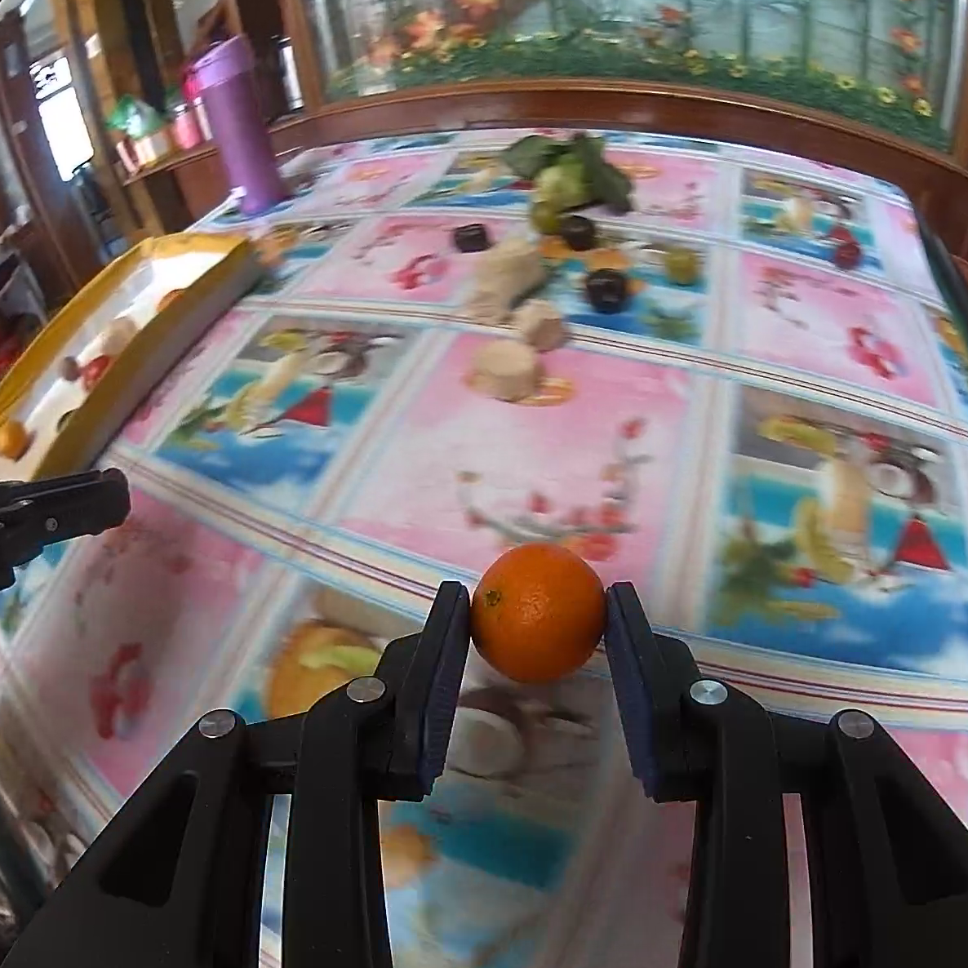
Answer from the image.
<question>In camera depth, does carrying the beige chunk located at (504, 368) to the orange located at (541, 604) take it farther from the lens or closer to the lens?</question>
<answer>Closer</answer>
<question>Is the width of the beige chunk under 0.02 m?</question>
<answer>No</answer>
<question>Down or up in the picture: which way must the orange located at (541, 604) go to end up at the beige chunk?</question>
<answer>Up</answer>
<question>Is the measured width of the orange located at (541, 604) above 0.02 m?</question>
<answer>Yes</answer>
